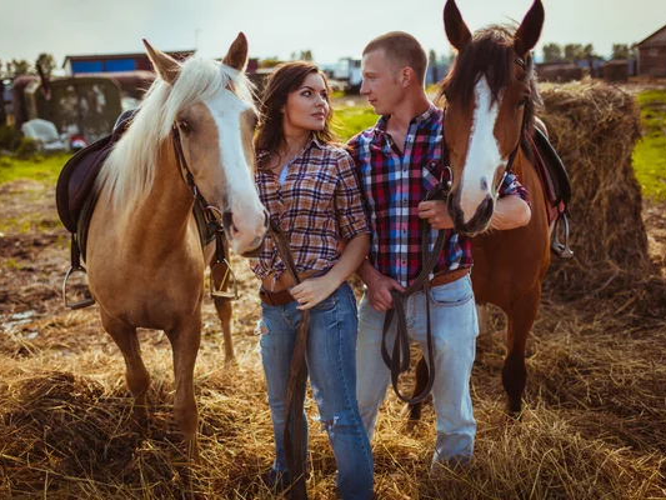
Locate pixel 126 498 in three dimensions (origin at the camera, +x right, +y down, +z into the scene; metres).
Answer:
(-0.90, 1.09, 2.25)

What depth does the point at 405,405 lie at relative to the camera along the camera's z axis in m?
3.17

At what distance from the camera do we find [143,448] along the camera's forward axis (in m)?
2.71

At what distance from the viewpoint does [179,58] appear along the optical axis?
7.45ft

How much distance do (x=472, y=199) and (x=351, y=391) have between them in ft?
2.76

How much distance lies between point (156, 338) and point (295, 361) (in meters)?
2.87

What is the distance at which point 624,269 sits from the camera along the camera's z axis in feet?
17.0

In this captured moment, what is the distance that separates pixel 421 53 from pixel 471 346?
1.17m

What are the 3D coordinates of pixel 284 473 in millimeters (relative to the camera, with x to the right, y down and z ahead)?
(-213, 976, 2250)

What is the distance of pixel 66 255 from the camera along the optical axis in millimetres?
6561

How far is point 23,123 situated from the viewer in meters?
18.1

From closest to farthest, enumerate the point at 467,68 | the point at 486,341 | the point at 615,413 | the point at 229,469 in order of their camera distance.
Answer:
the point at 467,68 → the point at 229,469 → the point at 615,413 → the point at 486,341

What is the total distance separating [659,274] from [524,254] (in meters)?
3.28

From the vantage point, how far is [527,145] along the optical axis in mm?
2990

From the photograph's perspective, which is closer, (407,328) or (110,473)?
(407,328)

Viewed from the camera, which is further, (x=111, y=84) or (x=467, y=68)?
(x=111, y=84)

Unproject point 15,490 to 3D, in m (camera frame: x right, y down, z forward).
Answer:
(-1.45, 1.10, 2.35)

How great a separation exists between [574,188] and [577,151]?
370mm

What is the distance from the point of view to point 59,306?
5094 mm

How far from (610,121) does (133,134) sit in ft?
16.0

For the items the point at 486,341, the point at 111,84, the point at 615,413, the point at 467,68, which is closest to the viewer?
the point at 467,68

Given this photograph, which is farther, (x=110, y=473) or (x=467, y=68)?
(x=110, y=473)

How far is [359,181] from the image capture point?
2036 mm
